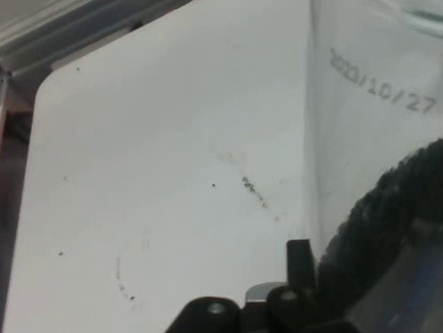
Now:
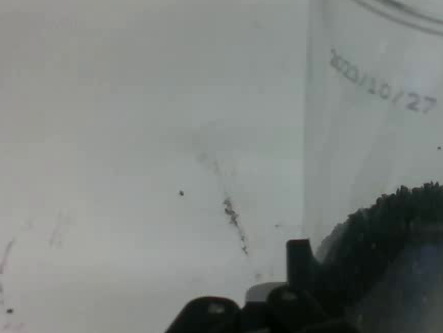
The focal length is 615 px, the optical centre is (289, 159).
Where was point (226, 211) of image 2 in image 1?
[246, 186]
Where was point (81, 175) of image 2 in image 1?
[147, 199]
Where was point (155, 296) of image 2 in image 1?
[217, 257]
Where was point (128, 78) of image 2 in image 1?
[156, 121]
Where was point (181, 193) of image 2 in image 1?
[213, 185]
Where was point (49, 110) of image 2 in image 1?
[112, 164]
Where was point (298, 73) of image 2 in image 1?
[270, 69]
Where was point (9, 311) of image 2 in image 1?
[132, 298]
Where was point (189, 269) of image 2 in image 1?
[233, 232]
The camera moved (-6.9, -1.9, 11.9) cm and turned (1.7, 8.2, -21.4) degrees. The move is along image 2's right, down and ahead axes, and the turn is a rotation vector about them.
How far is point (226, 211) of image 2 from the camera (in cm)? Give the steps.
Same point in image 1: (246, 186)
Lens distortion: small
Corrected for the turn = (246, 186) rotated by (-1.7, -8.2, 21.4) degrees = (147, 170)
Shift in x = 147 - 226 = -79 px
Pixels from centre = 147 - 289 = -142 px
Depth = (focal length * move right - pixels from centre * move ahead) / shift = (615 * (-6.9) - (-142) * 11.9) / (-79) = (-4243.5 - (-1689.8)) / (-79) = -2553.7 / (-79) = 32.3 cm
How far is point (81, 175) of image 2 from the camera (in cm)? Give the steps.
Same point in image 1: (147, 199)
Lens distortion: small
Corrected for the turn = (147, 199) rotated by (-1.7, -8.2, 21.4) degrees = (44, 145)
Shift in x = 44 - 81 = -37 px
Pixels from centre = 44 - 289 = -245 px
Depth = (focal length * move right - pixels from centre * move ahead) / shift = (615 * (-6.9) - (-245) * 11.9) / (-37) = (-4243.5 - (-2915.5)) / (-37) = -1328 / (-37) = 35.9 cm
